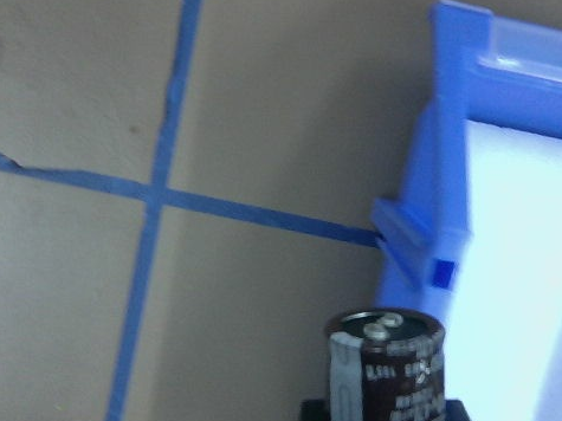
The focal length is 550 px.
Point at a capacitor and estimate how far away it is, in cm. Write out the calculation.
Pixel: (386, 401)
Endpoints: (331, 412), (444, 411)
Span in pixels = √((444 − 331)² + (412 − 411)²) = 113 px
Physical span ≈ 2.8 cm
Depth = focal length × physical span / span in pixels = 550 × 2.8 / 113 = 13.6 cm
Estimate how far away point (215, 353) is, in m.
0.333
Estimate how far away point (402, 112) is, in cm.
31.3
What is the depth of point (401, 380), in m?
0.126
